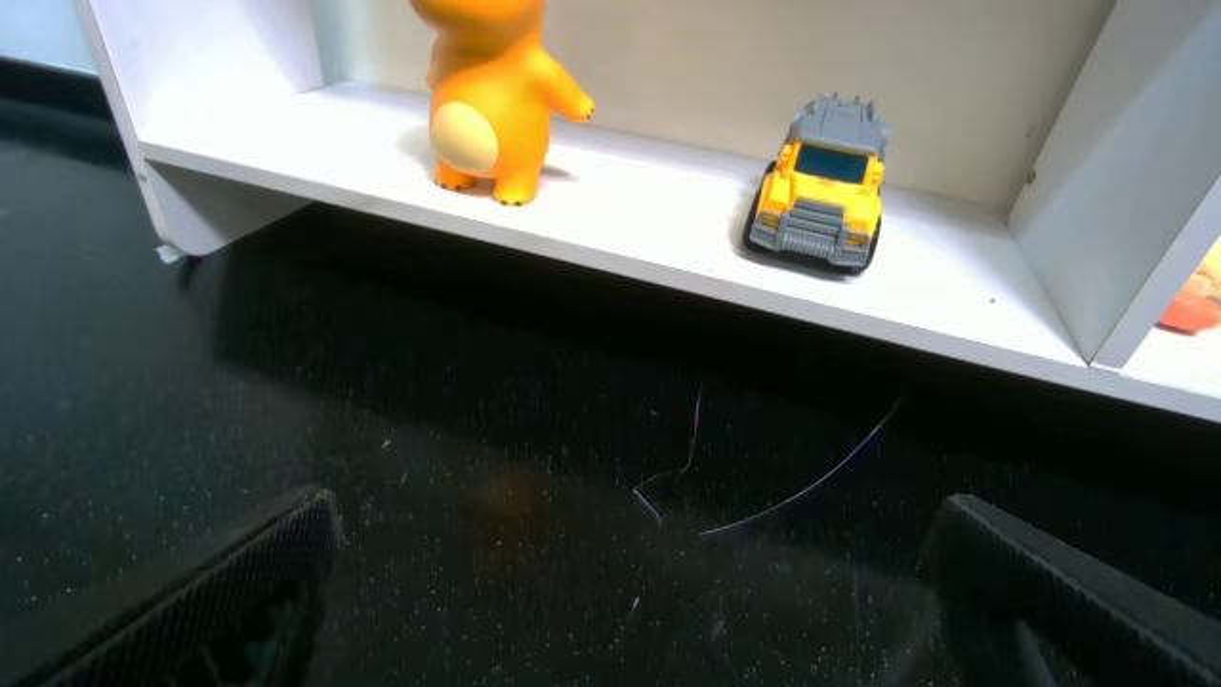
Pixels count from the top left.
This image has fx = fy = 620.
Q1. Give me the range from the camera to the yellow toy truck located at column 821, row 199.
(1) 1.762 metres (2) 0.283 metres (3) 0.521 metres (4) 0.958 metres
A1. (2) 0.283 metres

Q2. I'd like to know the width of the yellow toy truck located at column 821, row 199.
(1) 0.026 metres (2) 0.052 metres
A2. (2) 0.052 metres

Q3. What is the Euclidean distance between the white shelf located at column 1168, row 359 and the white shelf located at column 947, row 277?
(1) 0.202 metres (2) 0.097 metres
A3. (2) 0.097 metres

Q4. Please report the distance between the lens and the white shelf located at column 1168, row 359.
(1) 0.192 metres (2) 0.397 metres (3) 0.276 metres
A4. (3) 0.276 metres

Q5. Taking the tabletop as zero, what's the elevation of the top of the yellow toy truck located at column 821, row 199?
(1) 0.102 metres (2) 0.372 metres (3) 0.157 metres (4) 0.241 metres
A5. (3) 0.157 metres

